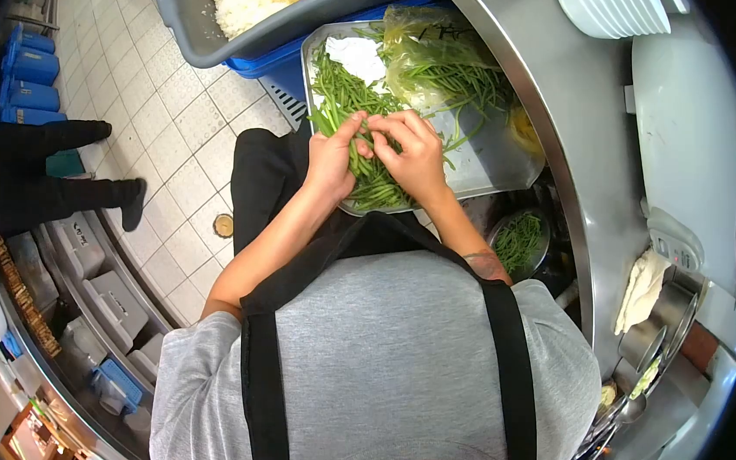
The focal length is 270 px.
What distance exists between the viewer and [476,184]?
47.9 centimetres

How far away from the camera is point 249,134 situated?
532mm

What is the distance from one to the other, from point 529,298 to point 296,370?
26.5cm

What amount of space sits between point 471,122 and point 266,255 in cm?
42.8

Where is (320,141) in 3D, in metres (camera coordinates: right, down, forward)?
(-0.056, -0.108, 0.311)

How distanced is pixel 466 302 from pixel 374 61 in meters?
0.40

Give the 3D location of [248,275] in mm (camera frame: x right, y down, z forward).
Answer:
(-147, 56, 304)

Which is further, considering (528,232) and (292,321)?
(528,232)

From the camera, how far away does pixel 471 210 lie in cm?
115.0

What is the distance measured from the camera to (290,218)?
305 millimetres

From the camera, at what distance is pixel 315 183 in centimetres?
30.2

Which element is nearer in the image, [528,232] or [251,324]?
[251,324]

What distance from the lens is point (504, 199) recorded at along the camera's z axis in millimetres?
1036

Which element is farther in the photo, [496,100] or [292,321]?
[496,100]

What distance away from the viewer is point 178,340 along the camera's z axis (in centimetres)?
22.0

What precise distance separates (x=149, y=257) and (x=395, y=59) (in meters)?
1.35

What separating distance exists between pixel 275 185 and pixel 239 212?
0.339 ft

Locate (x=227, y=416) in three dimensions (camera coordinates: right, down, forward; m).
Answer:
(-0.091, 0.125, 0.127)

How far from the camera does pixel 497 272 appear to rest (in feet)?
1.20

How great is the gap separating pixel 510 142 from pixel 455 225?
270 millimetres

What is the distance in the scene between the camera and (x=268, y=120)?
3.131 feet

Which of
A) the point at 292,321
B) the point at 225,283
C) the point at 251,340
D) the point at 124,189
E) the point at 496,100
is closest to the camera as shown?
the point at 251,340

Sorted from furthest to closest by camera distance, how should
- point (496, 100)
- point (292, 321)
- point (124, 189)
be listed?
point (124, 189) → point (496, 100) → point (292, 321)
